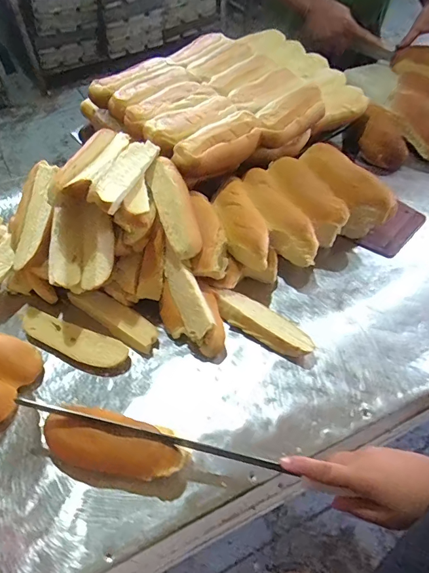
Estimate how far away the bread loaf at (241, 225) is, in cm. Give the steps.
Edges: (229, 181), (259, 271)
True size ≈ 13.2 cm
Size in pixels = √((259 − 229)² + (271 − 181)²) = 95 px
Focal length ≈ 400 px
Depth = focal length × true size ÷ size in pixels = 400 × 13.2 ÷ 95 = 55.6 cm
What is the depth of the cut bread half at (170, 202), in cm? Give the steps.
Edges: (158, 156), (192, 258)
True size ≈ 13.9 cm
Size in pixels = √((192 − 158)² + (258 − 156)²) = 108 px
Depth = focal length × true size ÷ size in pixels = 400 × 13.9 ÷ 108 = 51.5 cm
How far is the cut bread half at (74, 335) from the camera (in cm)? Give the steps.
Edges: (21, 321), (126, 361)
True size ≈ 14.8 cm
Size in pixels = √((126 − 21)² + (361 − 321)²) = 112 px
Depth = focal length × true size ÷ size in pixels = 400 × 14.8 ÷ 112 = 52.9 cm
